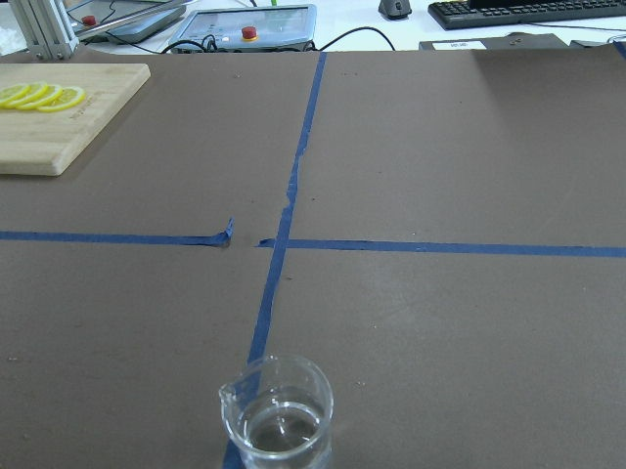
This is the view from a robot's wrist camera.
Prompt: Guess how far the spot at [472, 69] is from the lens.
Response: 0.591 m.

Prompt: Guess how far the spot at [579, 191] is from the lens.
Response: 0.399 m.

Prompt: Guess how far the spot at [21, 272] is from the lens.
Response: 0.356 m.

